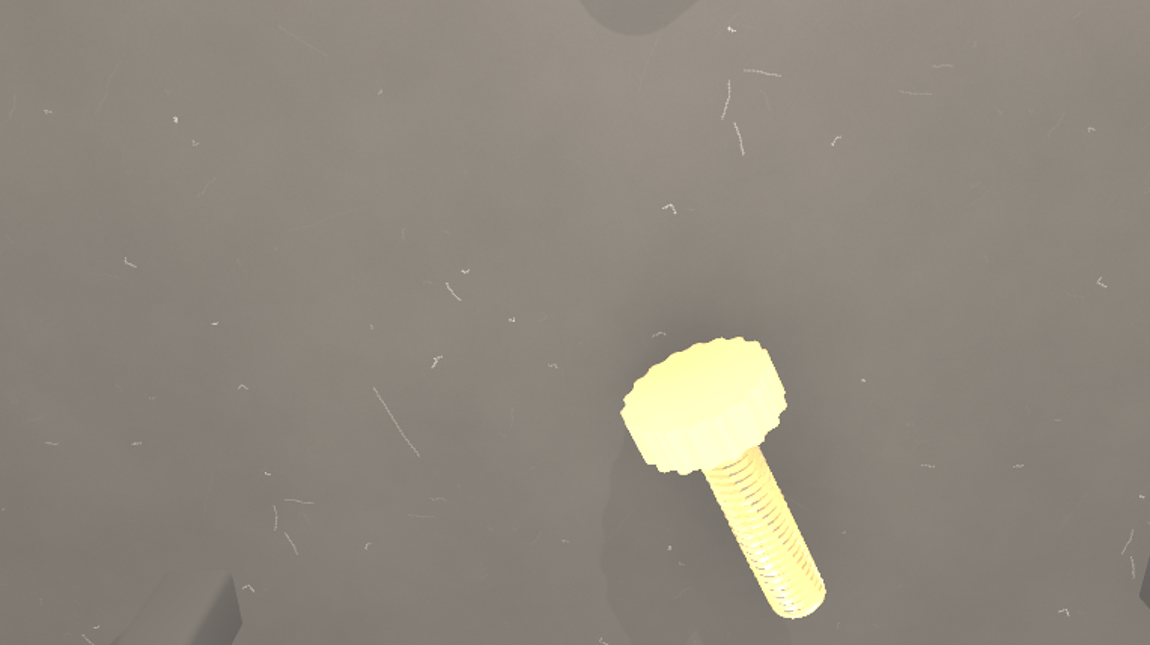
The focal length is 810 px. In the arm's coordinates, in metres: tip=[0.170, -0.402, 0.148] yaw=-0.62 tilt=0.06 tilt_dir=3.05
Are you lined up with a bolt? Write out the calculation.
Bolt: at (715, 426)
Going straight down, the gripper lands at: (648, 167)
Error right in the image ≈ 0.018 m
Error up in the image ≈ -0.061 m
Image right, in the arm's axes = (cos(yaw), sin(yaw)) = (cos(-0.62), sin(-0.62)) = (0.814, -0.581)
Image up, in the arm's axes = (-sin(yaw), cos(yaw)) = (0.581, 0.814)
Move = error right × image right + error up × image up = 0.018 × (0.814, -0.581) + (-0.061) × (0.581, 0.814) = (-0.021, -0.060) m
Goal = tip + move = (0.170, -0.402) + (-0.021, -0.060) = (0.149, -0.462) m
Distance to move = √((-0.021)² + (-0.060)²) = 0.064 m
Lined up (within 0.02 m)? 0.064 ≥ 0.02, so no
